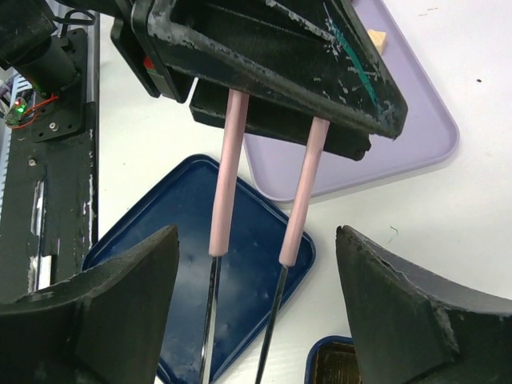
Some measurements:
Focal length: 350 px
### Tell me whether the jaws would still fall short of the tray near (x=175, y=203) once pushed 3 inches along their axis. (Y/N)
Y

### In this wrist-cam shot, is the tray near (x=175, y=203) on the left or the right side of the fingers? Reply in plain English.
To reach the tray near (x=175, y=203), the hand has to go left.

